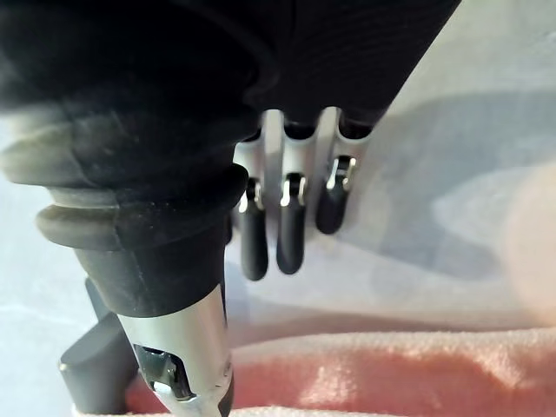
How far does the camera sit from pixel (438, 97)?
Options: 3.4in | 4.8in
4.8in
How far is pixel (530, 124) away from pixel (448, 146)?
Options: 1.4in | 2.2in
1.4in
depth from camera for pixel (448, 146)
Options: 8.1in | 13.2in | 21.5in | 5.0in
5.0in
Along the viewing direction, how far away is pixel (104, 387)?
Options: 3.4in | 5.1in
5.1in
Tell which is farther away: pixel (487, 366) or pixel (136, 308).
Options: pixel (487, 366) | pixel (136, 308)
pixel (487, 366)
